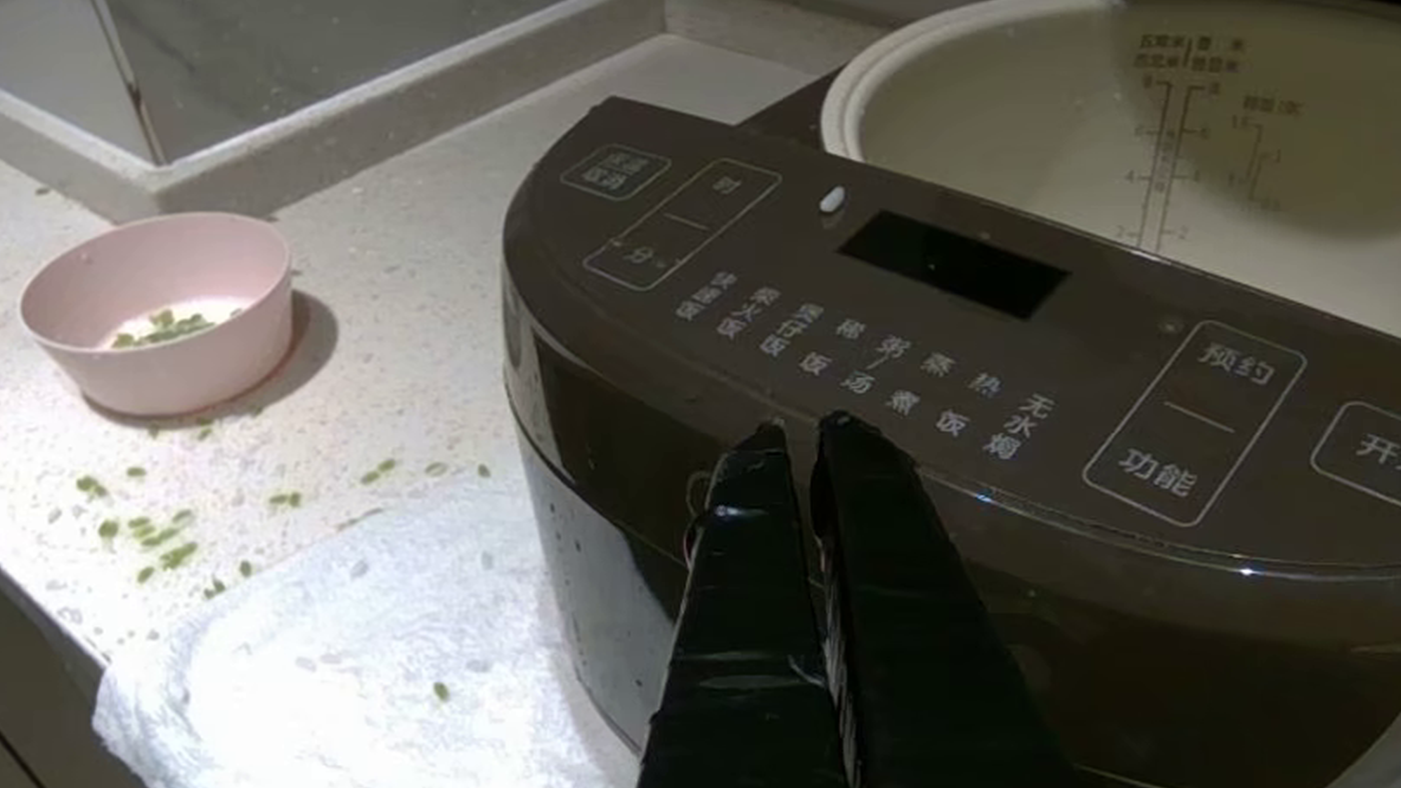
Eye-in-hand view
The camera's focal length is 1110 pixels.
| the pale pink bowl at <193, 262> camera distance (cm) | 55 |
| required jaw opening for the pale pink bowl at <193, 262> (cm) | 12 |
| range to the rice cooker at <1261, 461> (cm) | 17 |
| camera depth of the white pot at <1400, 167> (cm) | 38 |
